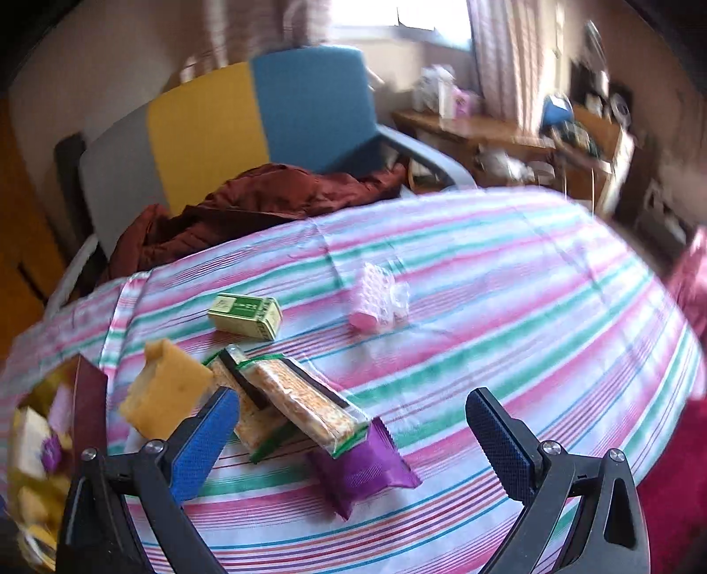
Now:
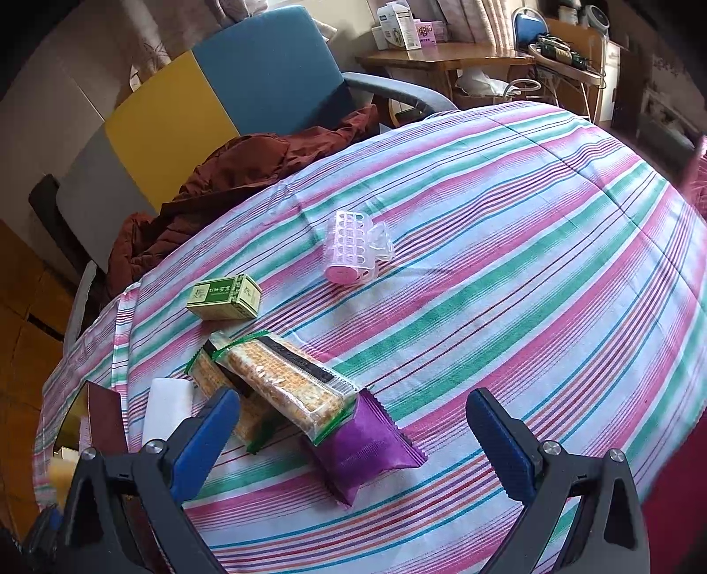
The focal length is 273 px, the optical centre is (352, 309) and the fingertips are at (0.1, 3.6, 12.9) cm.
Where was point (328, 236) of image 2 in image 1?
[356, 284]
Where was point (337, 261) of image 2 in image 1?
[364, 308]
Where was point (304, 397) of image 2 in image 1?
[326, 417]
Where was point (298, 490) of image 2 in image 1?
[293, 502]
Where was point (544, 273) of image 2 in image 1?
[530, 346]
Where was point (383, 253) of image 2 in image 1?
[400, 309]
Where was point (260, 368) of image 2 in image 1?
[287, 385]
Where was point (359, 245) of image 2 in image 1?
[383, 298]
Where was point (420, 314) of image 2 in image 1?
[424, 366]
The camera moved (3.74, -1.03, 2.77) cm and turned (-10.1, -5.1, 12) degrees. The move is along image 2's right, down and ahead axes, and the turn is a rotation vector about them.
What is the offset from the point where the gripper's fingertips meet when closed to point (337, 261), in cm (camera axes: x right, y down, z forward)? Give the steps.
Same point in image 1: (364, 308)
Lens distortion: small
With the camera's turn undone = (364, 308) rotated by (10.1, 5.1, -12) degrees = (383, 254)
Disparity in x = 383 - 337 = 46 px
Pixels from centre = 383 - 352 = 31 px
Depth = (focal length · move right - pixels from centre · move ahead) / disparity = (273 · 3.74 - 31 · 2.77) / 46 = (1021.02 - 85.87) / 46 = 935.15 / 46 = 20.3 cm
Right of the camera = (x - centre x) · depth / focal length = (337 - 352) · 20.3 / 273 = -1.1 cm
Down from the camera = (y - centre y) · depth / focal length = (261 - 309) · 20.3 / 273 = -3.6 cm
From the fingertips = (right, down, depth) - fingertips = (-1.1, -3.6, 20.3) - (0.1, 3.6, 12.9) = (-1.2, -7.2, 7.4) cm
Between the fingers? no
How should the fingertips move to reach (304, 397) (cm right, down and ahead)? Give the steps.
Same point in image 1: (326, 417)
Lens distortion: small
With the camera's turn undone = (326, 417) rotated by (10.1, 5.1, -12) degrees = (368, 365)
Disparity in x = 368 - 304 = 64 px
Pixels from centre = 368 - 352 = 16 px
Depth = (focal length · move right - pixels from centre · move ahead) / disparity = (273 · 3.74 - 16 · 2.77) / 64 = (1021.02 - 44.32) / 64 = 976.7 / 64 = 15.3 cm
Right of the camera ≈ -2.8 cm
Down from the camera ≈ 5.2 cm
From the fingertips = (right, down, depth) - fingertips = (-2.8, 5.2, 15.3) - (0.1, 3.6, 12.9) = (-2.9, 1.6, 2.4) cm
Between the fingers? no
